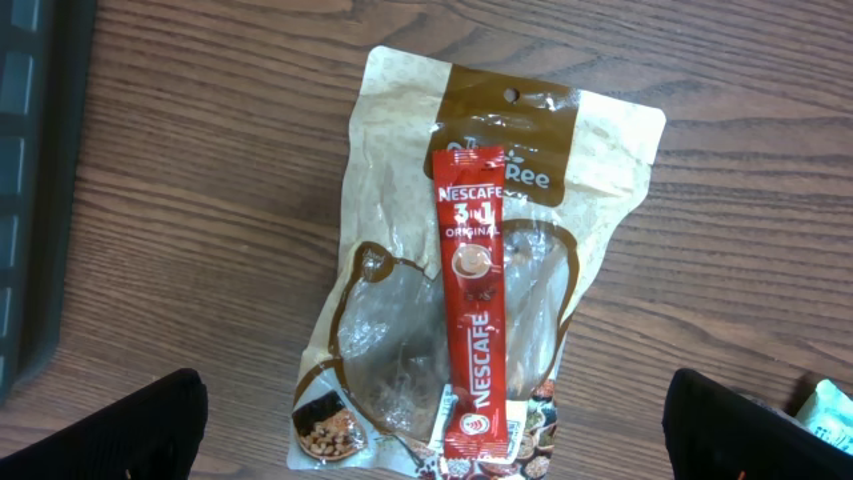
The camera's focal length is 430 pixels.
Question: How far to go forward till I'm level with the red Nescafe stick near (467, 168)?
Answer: around 0.124 m

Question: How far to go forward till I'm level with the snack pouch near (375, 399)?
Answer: around 0.097 m

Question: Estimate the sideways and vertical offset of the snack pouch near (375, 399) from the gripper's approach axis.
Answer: left 0.027 m and down 0.102 m

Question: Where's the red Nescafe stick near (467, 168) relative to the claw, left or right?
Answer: right

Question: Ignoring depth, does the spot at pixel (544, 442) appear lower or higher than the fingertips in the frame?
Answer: lower

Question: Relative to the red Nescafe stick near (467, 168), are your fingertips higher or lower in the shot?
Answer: lower

